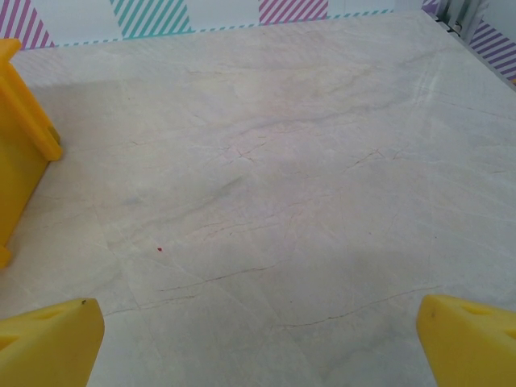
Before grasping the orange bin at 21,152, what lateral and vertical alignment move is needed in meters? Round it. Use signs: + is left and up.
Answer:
[0.16, 0.01]
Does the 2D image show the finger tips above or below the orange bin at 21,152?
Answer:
below
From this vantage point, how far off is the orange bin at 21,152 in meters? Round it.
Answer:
0.21
